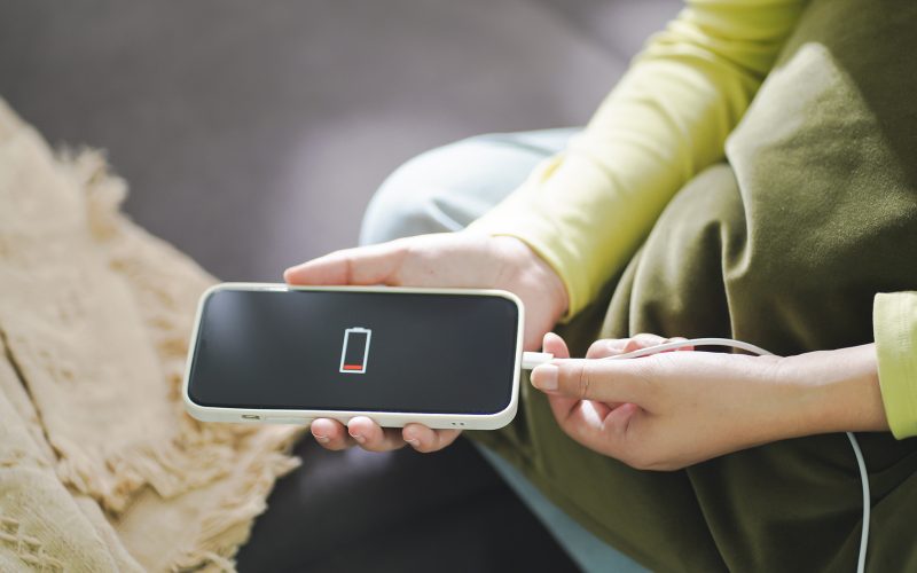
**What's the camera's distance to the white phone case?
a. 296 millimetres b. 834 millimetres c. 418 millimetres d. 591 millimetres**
d.

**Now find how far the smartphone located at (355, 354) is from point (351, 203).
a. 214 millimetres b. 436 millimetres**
a.

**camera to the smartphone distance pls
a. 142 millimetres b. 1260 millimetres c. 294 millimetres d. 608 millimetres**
d.

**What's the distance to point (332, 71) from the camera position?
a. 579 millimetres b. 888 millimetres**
b.

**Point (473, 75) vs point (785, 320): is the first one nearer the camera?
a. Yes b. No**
b.

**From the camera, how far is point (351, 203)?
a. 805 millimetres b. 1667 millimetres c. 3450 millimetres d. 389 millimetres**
a.

